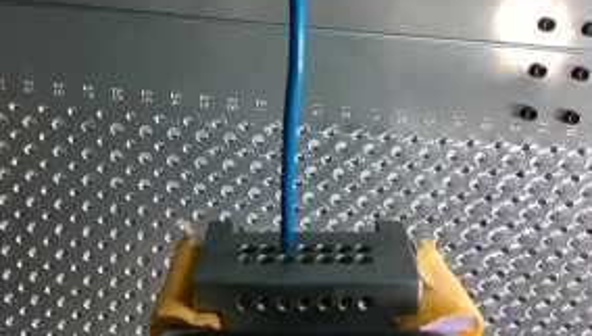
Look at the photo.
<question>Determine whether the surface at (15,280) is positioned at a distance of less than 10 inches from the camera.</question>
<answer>no</answer>
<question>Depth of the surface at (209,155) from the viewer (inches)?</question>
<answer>17.7 inches</answer>
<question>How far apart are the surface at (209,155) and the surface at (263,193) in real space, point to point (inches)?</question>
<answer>1.9 inches</answer>
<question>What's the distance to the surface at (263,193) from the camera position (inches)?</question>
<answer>18.0 inches</answer>
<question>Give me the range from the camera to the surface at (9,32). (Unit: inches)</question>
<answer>16.7 inches</answer>
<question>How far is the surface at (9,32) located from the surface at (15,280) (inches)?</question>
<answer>7.3 inches</answer>
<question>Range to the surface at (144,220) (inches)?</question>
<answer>18.3 inches</answer>
